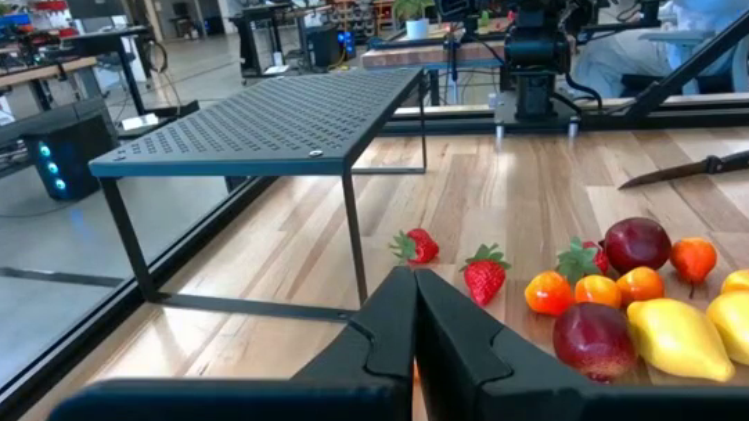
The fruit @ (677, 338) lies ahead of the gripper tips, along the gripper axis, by 5.2 in.
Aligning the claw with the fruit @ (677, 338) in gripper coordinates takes 6.8 in to the right and 4.1 in down.
